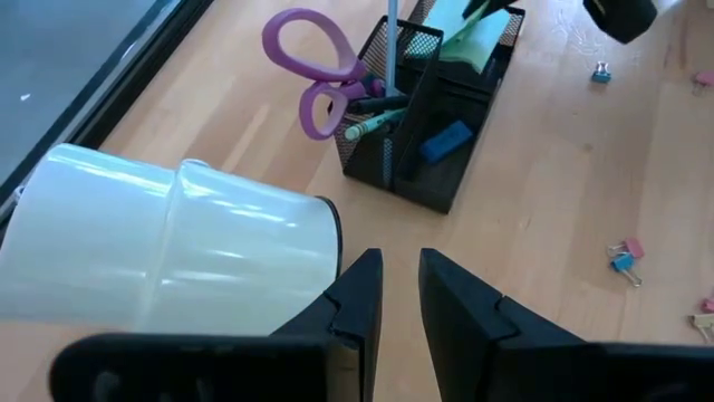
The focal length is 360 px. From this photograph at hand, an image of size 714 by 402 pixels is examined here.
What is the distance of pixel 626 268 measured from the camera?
0.292 metres

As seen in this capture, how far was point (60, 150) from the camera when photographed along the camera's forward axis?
0.170m

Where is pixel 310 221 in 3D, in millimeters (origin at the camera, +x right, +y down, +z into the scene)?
(-30, 10, 217)

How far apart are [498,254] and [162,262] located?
25.3 centimetres

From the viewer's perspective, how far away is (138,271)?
172 millimetres

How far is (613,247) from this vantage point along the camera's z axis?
301 mm

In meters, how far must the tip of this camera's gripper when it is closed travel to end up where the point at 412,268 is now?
0.206

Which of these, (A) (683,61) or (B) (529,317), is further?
(A) (683,61)

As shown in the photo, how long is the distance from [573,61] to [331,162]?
0.280m

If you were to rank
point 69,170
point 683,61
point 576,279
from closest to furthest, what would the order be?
point 69,170 → point 576,279 → point 683,61

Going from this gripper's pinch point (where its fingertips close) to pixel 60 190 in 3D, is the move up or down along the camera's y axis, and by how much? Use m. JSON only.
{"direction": "up", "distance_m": 0.025}

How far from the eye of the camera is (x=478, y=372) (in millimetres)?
60

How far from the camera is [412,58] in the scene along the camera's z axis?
30.8 centimetres

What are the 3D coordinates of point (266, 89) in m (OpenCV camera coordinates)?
(-0.105, -0.128, 0.401)

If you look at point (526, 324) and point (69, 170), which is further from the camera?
point (69, 170)

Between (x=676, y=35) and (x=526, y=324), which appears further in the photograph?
(x=676, y=35)

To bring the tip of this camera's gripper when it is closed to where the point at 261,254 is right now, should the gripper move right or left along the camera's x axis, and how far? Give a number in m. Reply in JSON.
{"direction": "left", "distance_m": 0.063}

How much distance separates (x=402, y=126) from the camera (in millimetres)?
274

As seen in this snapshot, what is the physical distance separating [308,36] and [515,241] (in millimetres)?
330

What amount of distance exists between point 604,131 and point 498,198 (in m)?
0.129

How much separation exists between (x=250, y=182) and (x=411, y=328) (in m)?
0.172

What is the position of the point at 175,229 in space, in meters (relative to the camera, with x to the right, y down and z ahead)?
(-0.092, 0.012, 0.179)

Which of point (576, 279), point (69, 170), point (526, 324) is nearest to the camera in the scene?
point (526, 324)

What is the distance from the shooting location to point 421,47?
11.97 inches

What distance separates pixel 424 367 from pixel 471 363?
238 mm

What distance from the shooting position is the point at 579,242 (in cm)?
30.5

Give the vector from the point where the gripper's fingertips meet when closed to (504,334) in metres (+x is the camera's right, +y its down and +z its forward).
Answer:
(0.013, 0.002, -0.051)
